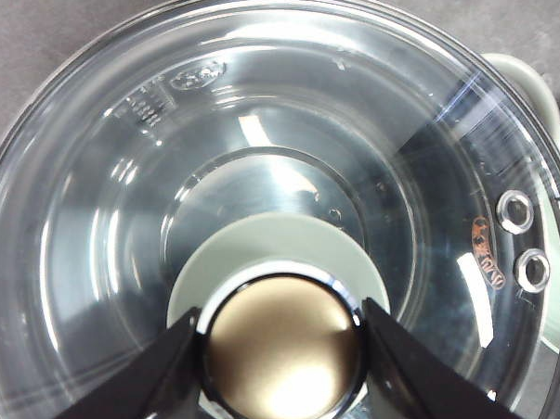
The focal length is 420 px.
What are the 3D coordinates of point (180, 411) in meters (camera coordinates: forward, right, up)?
(0.073, -0.017, -0.035)

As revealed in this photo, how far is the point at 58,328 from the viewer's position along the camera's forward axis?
7.68 inches

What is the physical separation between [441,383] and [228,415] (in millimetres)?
36

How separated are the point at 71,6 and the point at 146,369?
31.4cm

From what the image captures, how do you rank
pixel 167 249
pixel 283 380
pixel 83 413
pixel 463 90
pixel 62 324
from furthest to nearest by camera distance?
1. pixel 167 249
2. pixel 62 324
3. pixel 463 90
4. pixel 283 380
5. pixel 83 413

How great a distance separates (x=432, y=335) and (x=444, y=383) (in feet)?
0.543

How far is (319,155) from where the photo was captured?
26.1 cm

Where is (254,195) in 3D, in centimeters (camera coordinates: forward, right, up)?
(26.2, -1.6, 0.9)

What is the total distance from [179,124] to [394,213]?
135 mm

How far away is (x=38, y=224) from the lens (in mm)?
185

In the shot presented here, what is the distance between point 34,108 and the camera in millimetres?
164

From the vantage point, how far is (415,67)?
179mm

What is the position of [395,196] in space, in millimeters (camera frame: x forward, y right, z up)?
(252, 69, 8)

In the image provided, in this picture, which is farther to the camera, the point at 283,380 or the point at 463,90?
the point at 463,90

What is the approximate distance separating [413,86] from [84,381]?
0.659 feet

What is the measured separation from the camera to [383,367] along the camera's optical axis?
0.083 meters

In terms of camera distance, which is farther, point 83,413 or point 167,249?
point 167,249

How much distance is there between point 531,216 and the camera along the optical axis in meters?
0.178

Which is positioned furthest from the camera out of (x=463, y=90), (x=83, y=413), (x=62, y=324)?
(x=62, y=324)

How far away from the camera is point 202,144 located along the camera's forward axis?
246 mm

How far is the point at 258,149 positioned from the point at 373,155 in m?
0.070

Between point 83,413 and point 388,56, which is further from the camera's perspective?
point 388,56

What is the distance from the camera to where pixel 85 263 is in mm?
218
